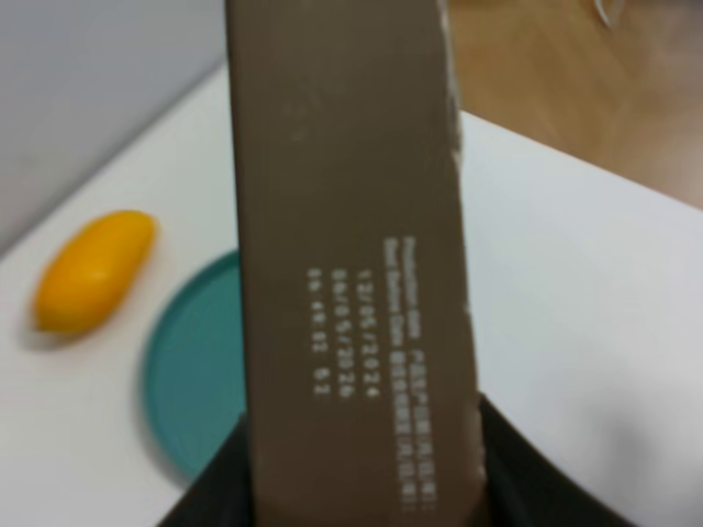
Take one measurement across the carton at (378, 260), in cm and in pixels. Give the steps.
Real size: about 3.1 cm
Opposite edges: (242, 269), (464, 256)
Apparent size = sqrt((464 - 242)^2 + (269 - 256)^2) = 222 px
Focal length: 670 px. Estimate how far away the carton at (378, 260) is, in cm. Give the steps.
Distance = focal length * real size / apparent size = 670 * 3.1 / 222 = 9.4 cm
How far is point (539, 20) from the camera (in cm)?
173.1
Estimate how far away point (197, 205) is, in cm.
63.5
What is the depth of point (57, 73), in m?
0.648
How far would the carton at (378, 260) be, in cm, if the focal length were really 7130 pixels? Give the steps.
Distance = focal length * real size / apparent size = 7130 * 3.1 / 222 = 99.6 cm
